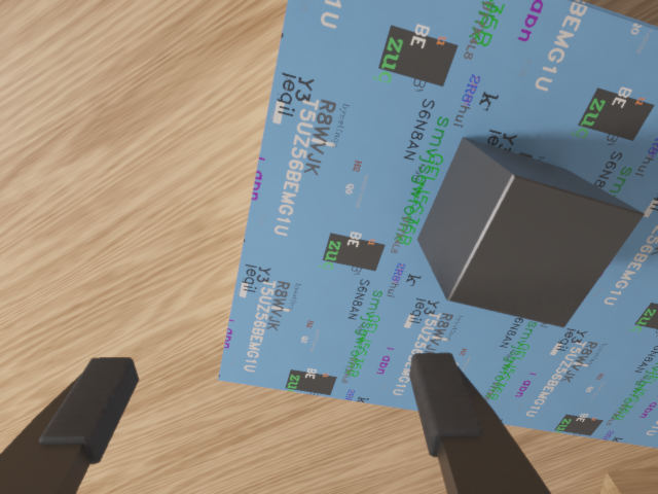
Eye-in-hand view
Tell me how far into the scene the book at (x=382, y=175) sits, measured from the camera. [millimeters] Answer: Looks like 137 millimetres.
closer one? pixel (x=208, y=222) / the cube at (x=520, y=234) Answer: The cube at (x=520, y=234) sits closer.
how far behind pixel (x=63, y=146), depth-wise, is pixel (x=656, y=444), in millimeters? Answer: It's 61 millimetres deeper.
